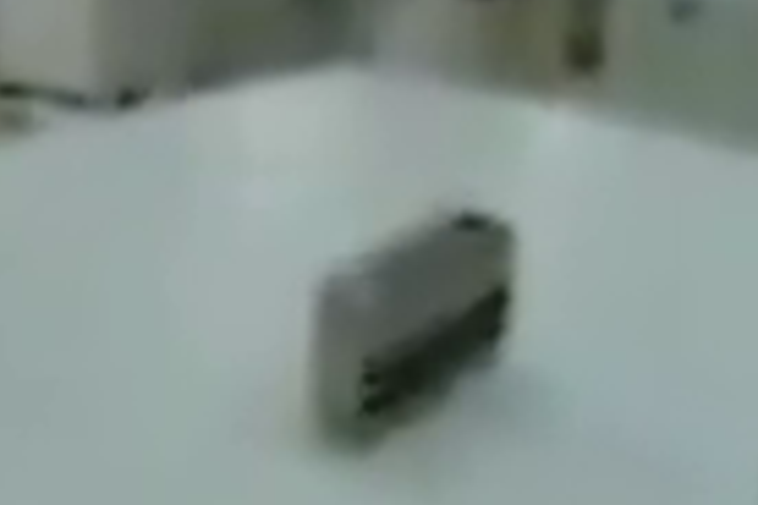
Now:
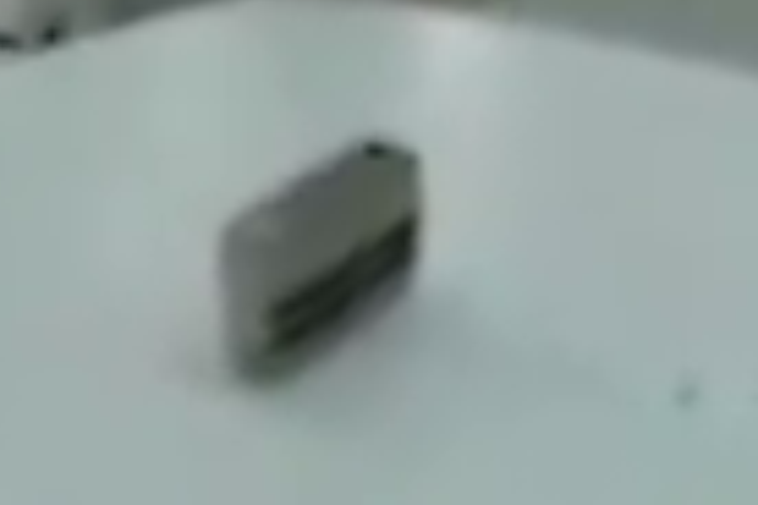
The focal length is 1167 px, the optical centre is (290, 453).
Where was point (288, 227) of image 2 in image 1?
[382, 293]
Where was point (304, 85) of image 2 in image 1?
[398, 155]
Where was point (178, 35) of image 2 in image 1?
[263, 103]
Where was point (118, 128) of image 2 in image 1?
[203, 189]
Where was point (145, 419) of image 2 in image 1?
[231, 474]
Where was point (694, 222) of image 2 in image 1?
out of view
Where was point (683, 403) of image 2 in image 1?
out of view
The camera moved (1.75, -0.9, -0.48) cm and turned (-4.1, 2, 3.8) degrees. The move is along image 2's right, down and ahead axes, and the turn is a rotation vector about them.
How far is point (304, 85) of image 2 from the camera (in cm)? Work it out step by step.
Same point in image 1: (398, 155)
Lens distortion: too large to triangulate
Depth by eye: about 84.7 cm
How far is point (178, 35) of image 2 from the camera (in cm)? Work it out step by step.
Same point in image 1: (263, 103)
Lens distortion: too large to triangulate
Depth by eye: about 100.4 cm
